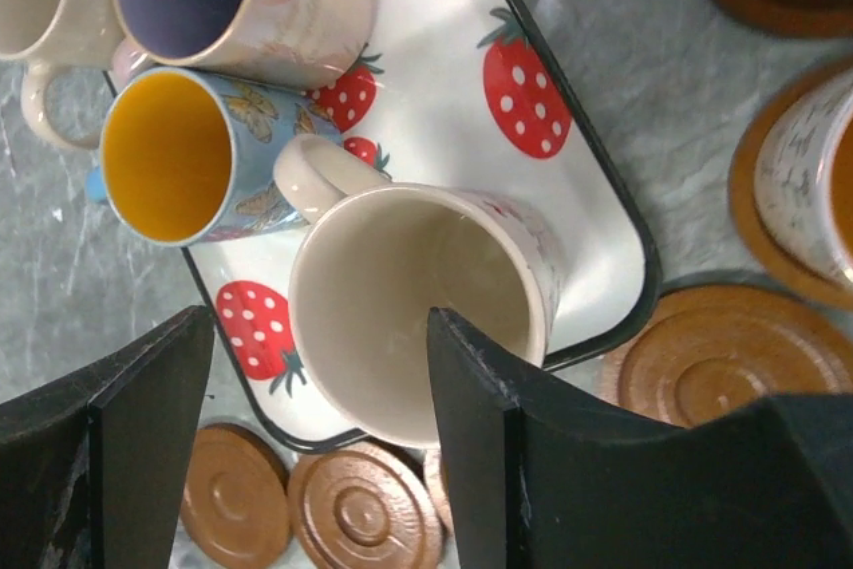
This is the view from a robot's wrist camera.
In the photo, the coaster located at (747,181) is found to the right of the gripper.
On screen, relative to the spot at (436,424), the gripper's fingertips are higher.
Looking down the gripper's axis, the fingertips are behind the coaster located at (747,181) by 11 centimetres.
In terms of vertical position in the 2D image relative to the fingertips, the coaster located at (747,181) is further up.
